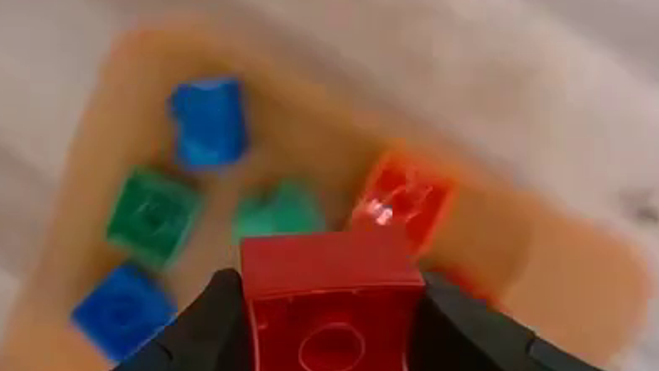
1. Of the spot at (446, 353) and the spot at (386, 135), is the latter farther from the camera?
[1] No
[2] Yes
2
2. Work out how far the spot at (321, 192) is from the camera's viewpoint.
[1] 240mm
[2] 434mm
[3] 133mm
1
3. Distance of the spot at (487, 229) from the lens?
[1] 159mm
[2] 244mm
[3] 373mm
2
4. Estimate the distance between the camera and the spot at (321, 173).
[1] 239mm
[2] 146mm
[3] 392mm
1
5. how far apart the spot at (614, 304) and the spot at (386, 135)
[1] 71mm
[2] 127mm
2
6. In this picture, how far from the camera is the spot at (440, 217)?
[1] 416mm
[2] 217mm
2
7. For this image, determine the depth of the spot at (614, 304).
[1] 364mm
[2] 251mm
2
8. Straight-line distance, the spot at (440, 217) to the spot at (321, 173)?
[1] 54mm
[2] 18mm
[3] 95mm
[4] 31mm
1
